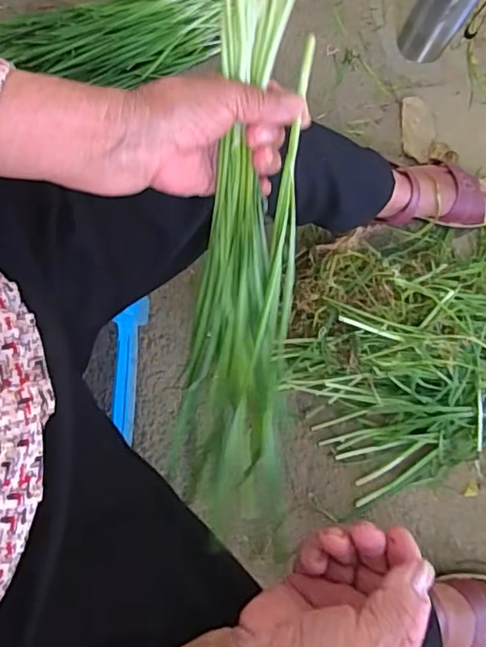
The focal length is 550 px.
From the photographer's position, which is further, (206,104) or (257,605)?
(257,605)

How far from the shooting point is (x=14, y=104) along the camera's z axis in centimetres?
28.6

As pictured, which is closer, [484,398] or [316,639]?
[316,639]

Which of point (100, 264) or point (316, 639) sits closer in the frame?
point (316, 639)

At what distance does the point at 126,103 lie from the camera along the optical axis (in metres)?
0.308

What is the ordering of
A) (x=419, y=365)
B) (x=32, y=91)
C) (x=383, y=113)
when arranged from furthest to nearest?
(x=383, y=113), (x=419, y=365), (x=32, y=91)

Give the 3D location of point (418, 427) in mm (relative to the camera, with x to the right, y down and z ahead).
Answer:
(235, 131, 783)

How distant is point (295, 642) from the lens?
0.320 metres

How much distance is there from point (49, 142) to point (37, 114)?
0.057 ft

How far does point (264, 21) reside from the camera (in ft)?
1.123

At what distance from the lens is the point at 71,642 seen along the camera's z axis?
1.111 feet

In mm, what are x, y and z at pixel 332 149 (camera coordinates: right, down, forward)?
(97, -191, 579)

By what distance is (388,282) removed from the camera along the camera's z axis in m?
0.772

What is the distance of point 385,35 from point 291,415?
665 millimetres

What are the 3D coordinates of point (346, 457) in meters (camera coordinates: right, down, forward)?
(0.140, 0.173, 0.800)

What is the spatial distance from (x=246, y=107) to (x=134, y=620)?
12.36 inches

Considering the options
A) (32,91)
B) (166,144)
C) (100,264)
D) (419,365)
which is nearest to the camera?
(32,91)

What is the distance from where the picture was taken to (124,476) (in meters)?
0.422

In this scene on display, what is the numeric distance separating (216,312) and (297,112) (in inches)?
6.07

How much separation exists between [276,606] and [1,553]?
154mm

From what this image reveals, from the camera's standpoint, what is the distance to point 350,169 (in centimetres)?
62.2

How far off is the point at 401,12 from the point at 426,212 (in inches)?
16.94

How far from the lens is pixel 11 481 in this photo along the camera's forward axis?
301mm
